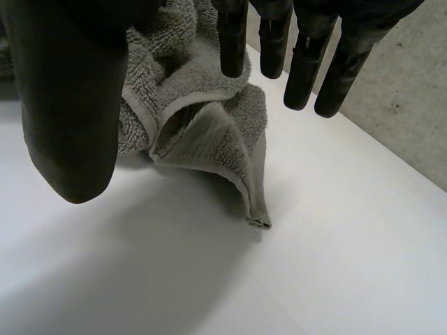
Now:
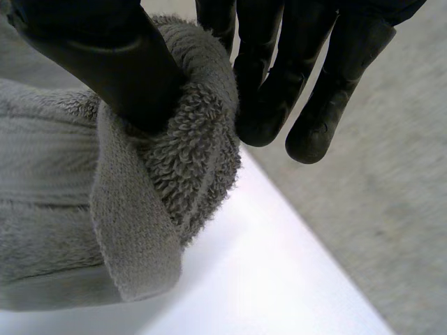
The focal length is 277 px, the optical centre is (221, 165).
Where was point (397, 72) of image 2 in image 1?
out of view
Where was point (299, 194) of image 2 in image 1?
[402, 139]
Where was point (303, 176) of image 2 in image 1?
[404, 120]
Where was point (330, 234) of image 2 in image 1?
[446, 173]
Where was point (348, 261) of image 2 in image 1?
out of view
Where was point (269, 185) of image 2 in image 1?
[369, 136]
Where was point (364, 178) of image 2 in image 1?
out of view
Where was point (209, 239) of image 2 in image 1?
[352, 177]
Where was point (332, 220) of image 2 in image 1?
[445, 158]
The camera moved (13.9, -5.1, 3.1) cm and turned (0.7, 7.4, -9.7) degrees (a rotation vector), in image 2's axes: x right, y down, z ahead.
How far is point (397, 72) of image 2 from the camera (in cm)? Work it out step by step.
Match in image 1: out of view, so can't triangulate
Estimated depth ≈ 46.3 cm
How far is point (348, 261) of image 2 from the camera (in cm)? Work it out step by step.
Match in image 1: out of view, so can't triangulate
Estimated depth ≈ 55.0 cm
